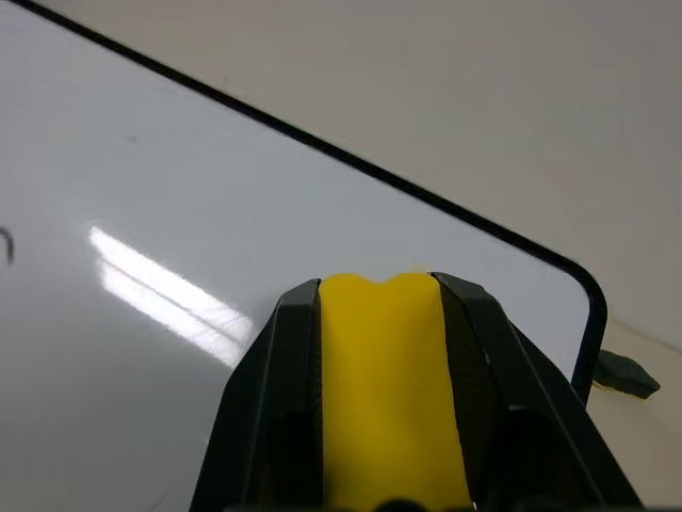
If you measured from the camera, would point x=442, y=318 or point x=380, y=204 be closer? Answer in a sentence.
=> It looks like point x=442, y=318 is nearer.
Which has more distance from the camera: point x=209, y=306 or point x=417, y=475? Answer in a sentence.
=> That's point x=209, y=306.
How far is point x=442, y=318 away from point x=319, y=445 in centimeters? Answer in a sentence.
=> It's about 4.2 cm.
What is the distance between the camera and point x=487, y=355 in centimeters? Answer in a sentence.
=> I'd estimate 6.7 cm.
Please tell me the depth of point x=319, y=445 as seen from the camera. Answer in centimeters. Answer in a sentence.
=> It's roughly 6.6 cm from the lens.
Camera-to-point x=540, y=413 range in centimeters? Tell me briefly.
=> 6.0 cm from the camera.
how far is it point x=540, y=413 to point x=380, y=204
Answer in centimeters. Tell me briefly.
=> Straight line: 7.8 cm.
